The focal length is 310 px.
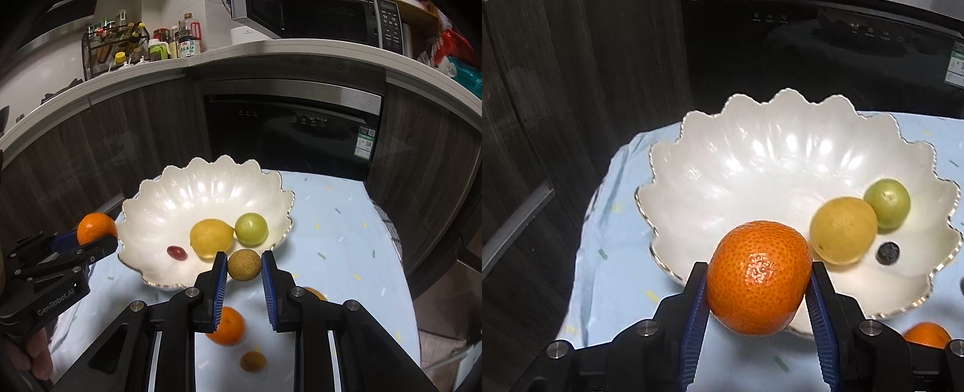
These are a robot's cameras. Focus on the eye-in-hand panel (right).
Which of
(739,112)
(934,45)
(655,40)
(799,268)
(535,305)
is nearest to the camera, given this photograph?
(799,268)

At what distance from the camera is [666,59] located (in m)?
0.652

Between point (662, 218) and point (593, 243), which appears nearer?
point (662, 218)

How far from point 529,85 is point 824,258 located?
45.3 cm

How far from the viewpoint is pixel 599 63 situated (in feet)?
1.597

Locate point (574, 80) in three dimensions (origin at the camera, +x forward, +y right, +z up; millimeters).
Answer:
(450, -254, 189)

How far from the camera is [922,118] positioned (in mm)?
407

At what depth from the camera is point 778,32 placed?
1.692 feet

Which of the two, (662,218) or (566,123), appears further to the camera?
(566,123)

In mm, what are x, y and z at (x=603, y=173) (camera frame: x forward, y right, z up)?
(583, -241, 44)

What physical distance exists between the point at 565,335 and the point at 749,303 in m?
0.214

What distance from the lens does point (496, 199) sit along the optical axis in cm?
37.5

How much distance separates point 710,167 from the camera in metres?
0.318

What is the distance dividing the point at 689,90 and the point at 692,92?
0.45 inches

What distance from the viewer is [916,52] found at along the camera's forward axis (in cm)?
41.1

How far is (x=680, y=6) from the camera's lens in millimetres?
560

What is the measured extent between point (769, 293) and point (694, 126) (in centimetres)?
25.2

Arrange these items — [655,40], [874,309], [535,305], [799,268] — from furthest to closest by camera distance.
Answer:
[655,40], [535,305], [874,309], [799,268]

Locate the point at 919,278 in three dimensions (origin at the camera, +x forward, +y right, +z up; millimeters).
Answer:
(186, 142, -62)

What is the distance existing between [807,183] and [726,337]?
0.607 ft

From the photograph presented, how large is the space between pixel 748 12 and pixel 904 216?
18.57 inches

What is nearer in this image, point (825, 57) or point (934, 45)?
point (934, 45)

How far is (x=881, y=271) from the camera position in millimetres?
235
